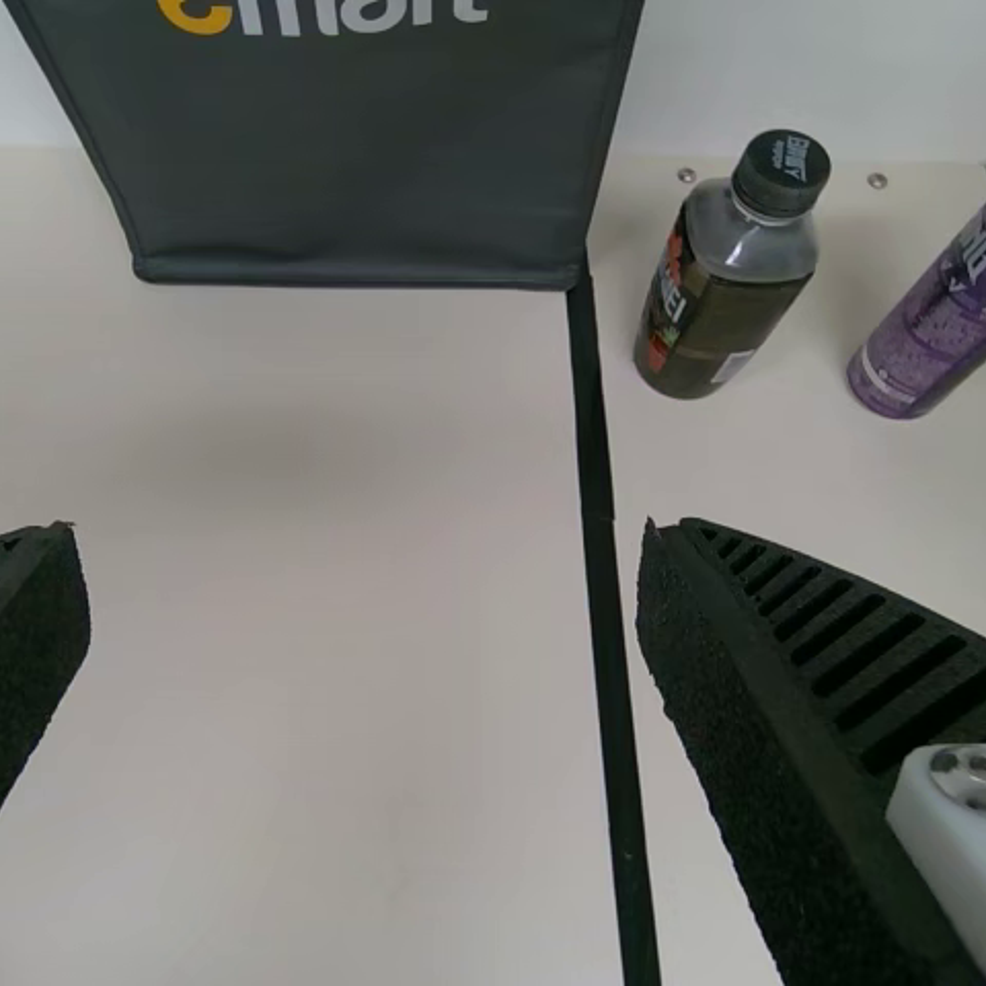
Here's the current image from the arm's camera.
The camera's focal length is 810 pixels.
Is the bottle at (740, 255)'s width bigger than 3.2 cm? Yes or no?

Yes.

